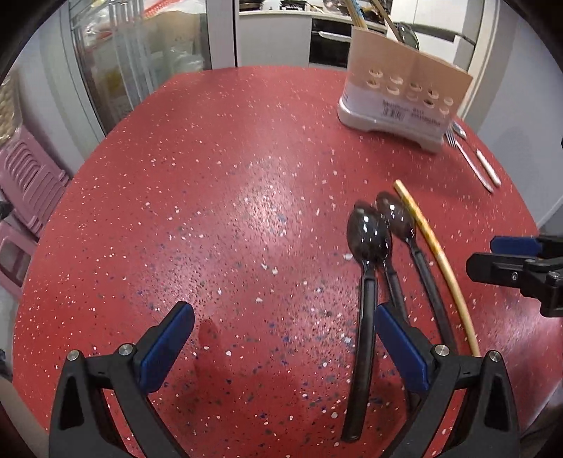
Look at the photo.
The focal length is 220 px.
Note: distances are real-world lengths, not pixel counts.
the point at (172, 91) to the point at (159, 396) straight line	20 in
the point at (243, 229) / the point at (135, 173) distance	6 in
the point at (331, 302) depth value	5 in
